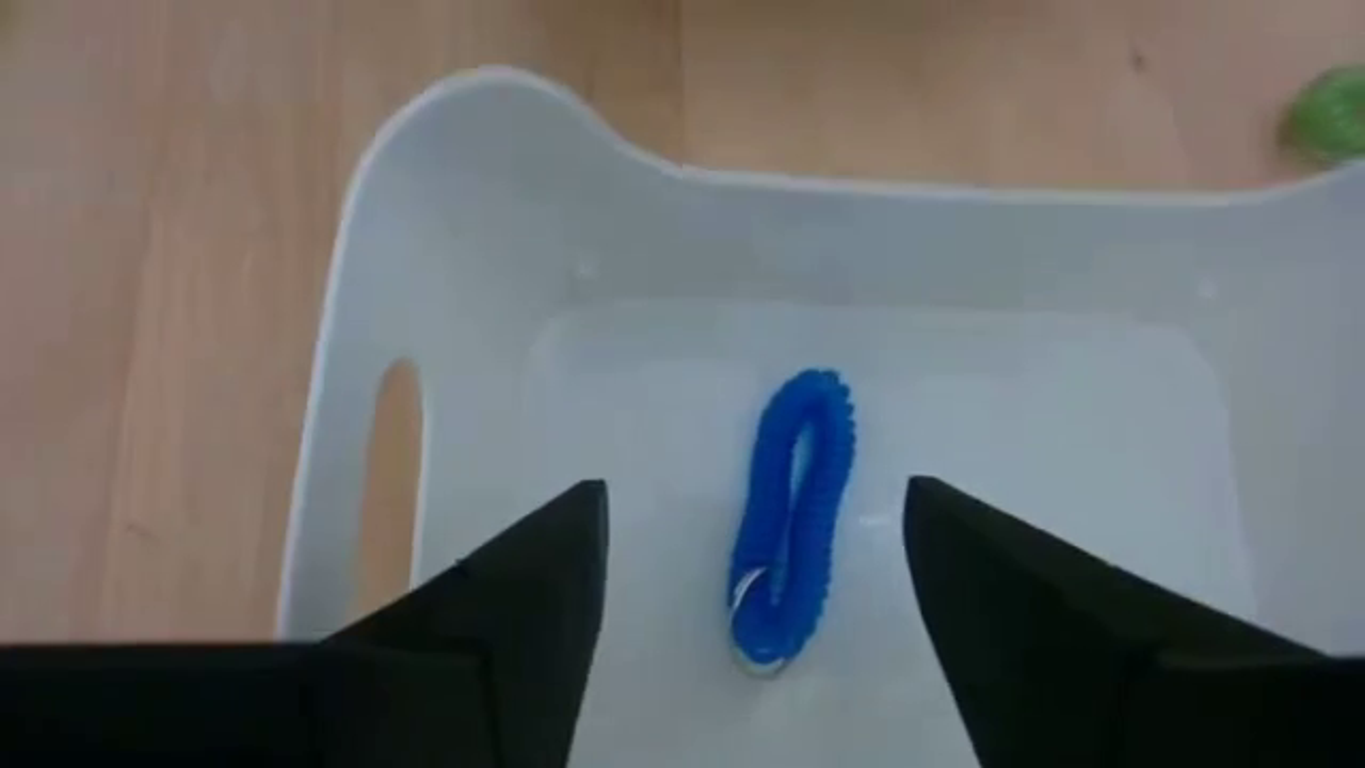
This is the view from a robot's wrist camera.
At its longest, the blue spring keychain measures roughly 7.2 cm.
The real width of the blue spring keychain is roughly 2.2 cm.
